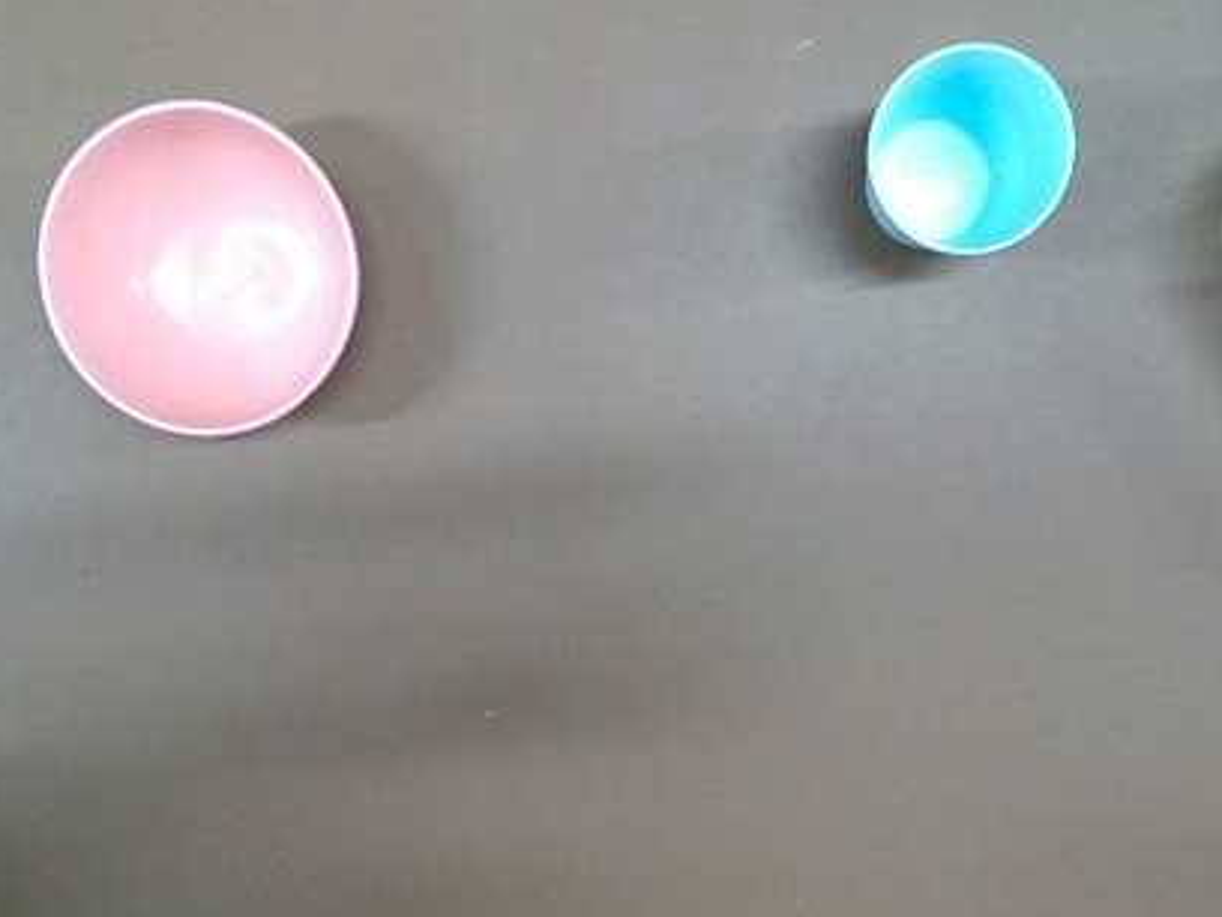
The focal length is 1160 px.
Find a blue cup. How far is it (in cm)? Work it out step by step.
Location: (968, 145)
Opposite edges: (970, 43), (970, 253)
Size in the image = 253 - 43 = 210 px
Actual size ~ 8.6 cm
Distance from the camera = focal length * actual size / size in the image = 1160 * 8.6 / 210 = 47.5 cm
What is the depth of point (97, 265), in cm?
49.1
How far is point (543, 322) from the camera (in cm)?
52.6
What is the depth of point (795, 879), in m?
0.567
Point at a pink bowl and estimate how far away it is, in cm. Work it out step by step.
Location: (196, 241)
Opposite edges: (199, 103), (199, 433)
Size in the image = 433 - 103 = 330 px
Actual size ~ 13.5 cm
Distance from the camera = focal length * actual size / size in the image = 1160 * 13.5 / 330 = 47.5 cm
